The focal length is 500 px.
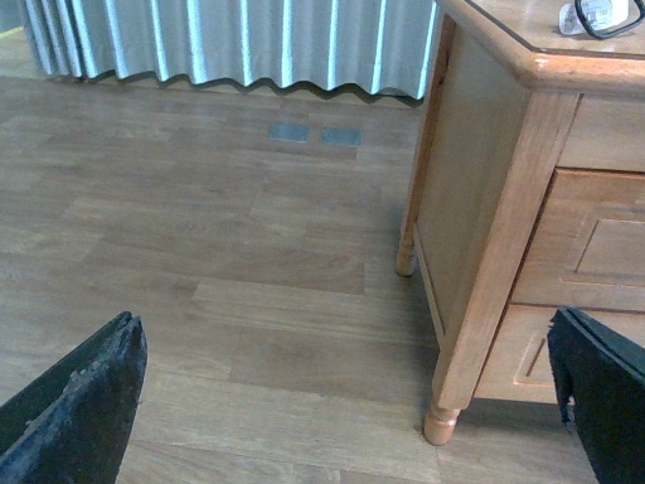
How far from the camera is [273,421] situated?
0.701m

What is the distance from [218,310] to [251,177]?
0.529m

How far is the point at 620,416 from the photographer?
0.084 metres

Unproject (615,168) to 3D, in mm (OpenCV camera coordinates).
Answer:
(248, -63, 435)

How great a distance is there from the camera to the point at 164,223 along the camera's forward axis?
1111 mm

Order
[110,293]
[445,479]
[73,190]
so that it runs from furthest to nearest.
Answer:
[73,190] → [110,293] → [445,479]

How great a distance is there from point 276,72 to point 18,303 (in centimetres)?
131.7

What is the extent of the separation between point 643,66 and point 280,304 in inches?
26.14

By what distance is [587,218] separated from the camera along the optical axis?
0.466m

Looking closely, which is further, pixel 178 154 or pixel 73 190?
pixel 178 154

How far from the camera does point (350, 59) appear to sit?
1.851 m

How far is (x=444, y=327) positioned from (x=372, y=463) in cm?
20.0

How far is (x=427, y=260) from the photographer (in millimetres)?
807

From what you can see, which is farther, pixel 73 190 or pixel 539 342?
pixel 73 190

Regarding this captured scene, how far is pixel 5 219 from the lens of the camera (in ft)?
3.545

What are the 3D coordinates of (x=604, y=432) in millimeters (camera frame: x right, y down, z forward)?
(48, 32, 88)

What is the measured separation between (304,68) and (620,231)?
62.22 inches

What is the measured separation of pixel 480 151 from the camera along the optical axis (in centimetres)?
54.1

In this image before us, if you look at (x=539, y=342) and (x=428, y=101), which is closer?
(x=539, y=342)

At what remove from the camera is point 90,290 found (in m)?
0.909

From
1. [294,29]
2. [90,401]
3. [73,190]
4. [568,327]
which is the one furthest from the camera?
[294,29]

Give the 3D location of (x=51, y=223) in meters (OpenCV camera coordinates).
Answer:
(-0.605, -0.041, 1.083)

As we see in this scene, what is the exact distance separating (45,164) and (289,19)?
3.131ft
